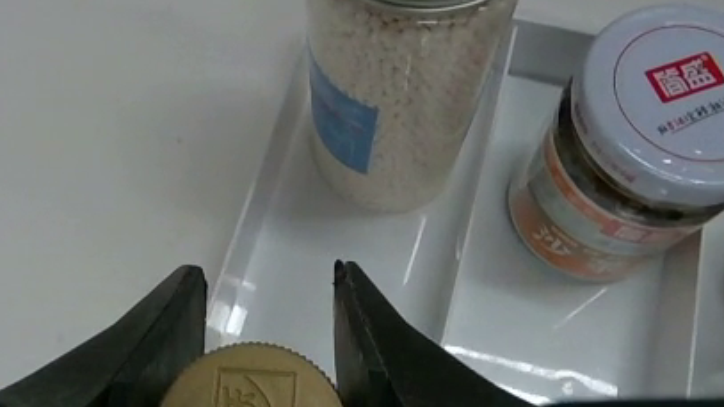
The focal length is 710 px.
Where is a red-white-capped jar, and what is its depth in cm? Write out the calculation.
Location: (680, 112)
Edges: (587, 58), (705, 221)
Size in pixels = √((705 - 587)² + (221 - 58)²) = 201 px
Real size ≈ 5.9 cm
Depth = focal length · real size / size in pixels = 710 · 5.9 / 201 = 20.8 cm
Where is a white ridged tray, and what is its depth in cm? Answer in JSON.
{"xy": [547, 335], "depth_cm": 26.4}
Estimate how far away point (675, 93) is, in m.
0.195
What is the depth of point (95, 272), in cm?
28.3
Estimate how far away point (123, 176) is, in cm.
29.9
